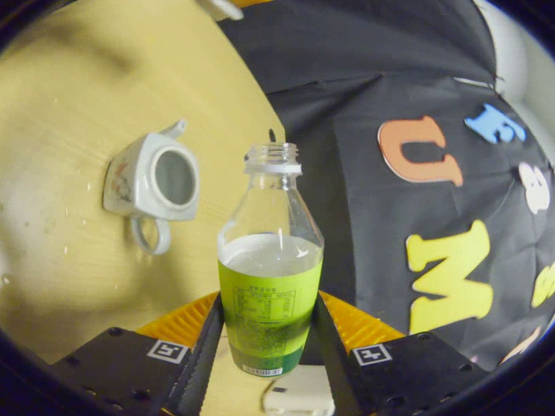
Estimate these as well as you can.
Give me the depth of the point at (396,247). Use millimetres. Just the number.
Answer: 534
depth from camera for the point at (394,174)
Use millimetres. Just the number.
Answer: 616
the point at (320,136) further from lens than the point at (284,245)
Answer: Yes
Can you tell how far the point at (437,193) is from the camera? Use millimetres. Just the number.
Answer: 556
Check if the point at (411,86) is closer to camera than the point at (285,40).
Answer: No
How far would I have to move to get from the point at (396,247) to the point at (320,136) in a straight line? Use millimetres. Just the number.
Answer: 499
